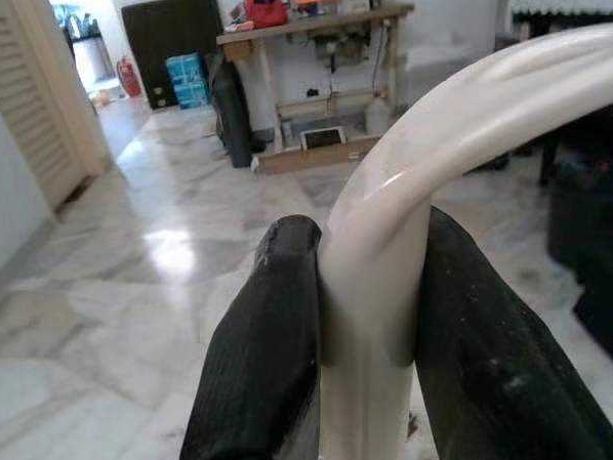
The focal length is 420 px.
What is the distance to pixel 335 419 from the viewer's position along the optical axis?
9.3cm

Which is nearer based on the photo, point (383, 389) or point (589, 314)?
point (383, 389)

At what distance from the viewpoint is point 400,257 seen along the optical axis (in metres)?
0.067

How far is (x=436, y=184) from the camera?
0.199 feet

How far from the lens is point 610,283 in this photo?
0.912 m

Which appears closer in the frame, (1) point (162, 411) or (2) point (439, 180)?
(2) point (439, 180)

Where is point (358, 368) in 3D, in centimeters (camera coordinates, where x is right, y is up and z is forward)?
(1.0, -2.7, 8.1)

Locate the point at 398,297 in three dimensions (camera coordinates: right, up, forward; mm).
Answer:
(16, -11, 71)

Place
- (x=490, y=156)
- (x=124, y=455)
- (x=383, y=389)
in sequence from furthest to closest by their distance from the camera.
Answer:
(x=124, y=455) → (x=383, y=389) → (x=490, y=156)

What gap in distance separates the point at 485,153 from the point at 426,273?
0.075ft

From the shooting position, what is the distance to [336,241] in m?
0.069

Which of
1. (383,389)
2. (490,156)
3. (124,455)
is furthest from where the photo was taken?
(124,455)

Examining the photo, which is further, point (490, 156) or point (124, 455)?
point (124, 455)

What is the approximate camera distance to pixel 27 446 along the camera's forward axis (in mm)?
959

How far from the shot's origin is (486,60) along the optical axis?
6.7cm

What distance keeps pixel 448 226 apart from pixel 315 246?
27 mm

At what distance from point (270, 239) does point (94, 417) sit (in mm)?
1137

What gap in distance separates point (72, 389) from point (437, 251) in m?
1.254

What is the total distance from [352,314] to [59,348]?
139.0 centimetres

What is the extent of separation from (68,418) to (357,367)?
3.863ft

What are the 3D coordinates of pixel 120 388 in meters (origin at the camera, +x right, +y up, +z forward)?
(-0.478, -0.408, 1.056)

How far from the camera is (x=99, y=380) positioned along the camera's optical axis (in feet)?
3.561

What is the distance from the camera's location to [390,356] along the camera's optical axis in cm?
7.9
